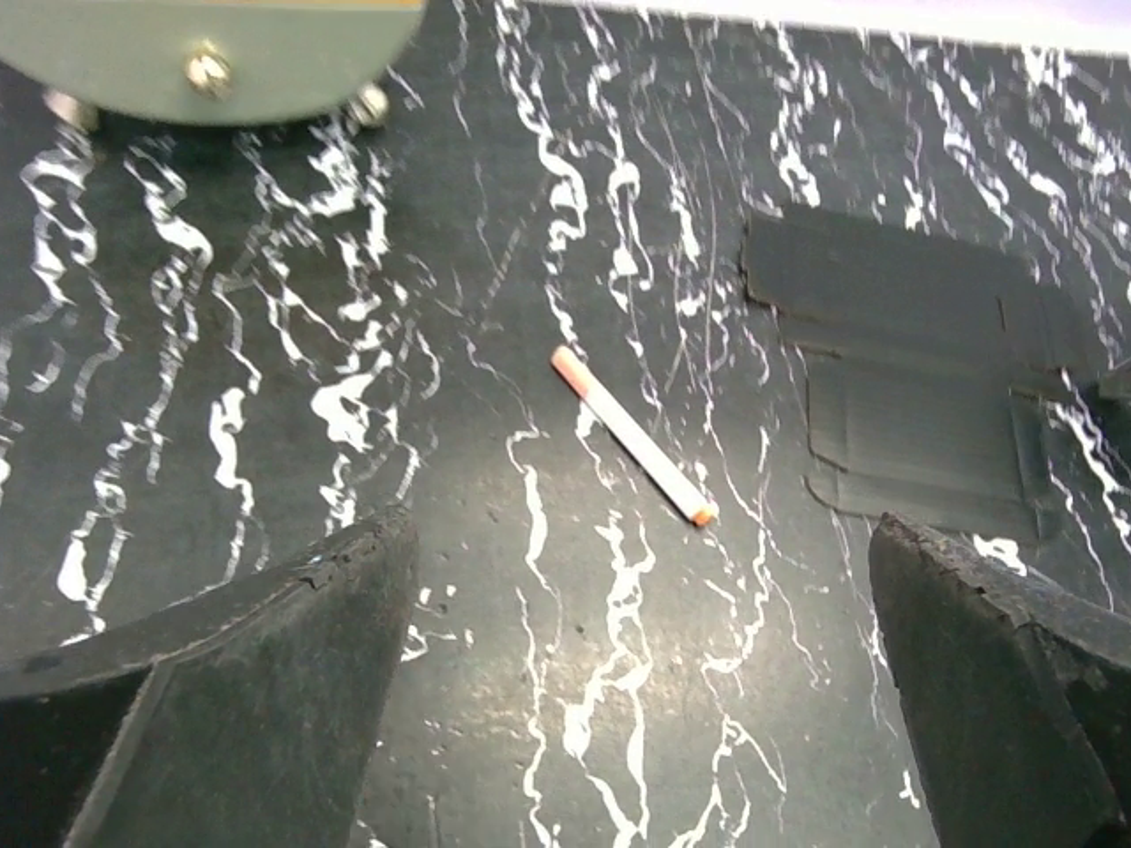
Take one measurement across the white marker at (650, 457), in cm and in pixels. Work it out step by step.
Real size ≈ 12.6 cm
Edge pixels: (554, 353), (710, 522)
Size in pixels = √((710 - 554)² + (522 - 353)²) = 230 px
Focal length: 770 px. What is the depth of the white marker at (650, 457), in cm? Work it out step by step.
Distance from the camera = focal length × real size / size in pixels = 770 × 12.6 / 230 = 42.2 cm
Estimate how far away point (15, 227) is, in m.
0.392
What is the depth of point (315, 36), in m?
0.395
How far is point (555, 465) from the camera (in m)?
0.397
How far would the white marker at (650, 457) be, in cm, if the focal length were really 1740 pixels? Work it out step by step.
Distance from the camera = focal length × real size / size in pixels = 1740 × 12.6 / 230 = 95.3 cm
